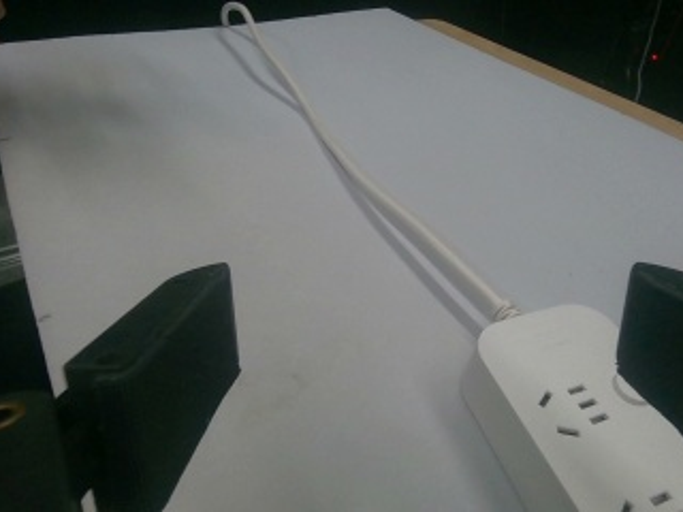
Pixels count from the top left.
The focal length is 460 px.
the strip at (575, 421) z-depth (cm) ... 15.5
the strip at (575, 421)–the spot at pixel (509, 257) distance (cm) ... 12.8
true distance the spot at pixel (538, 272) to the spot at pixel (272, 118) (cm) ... 24.7
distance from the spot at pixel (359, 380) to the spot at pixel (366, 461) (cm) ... 3.6
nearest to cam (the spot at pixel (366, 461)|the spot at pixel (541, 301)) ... spot at pixel (366, 461)
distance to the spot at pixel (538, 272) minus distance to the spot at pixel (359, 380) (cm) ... 5.4
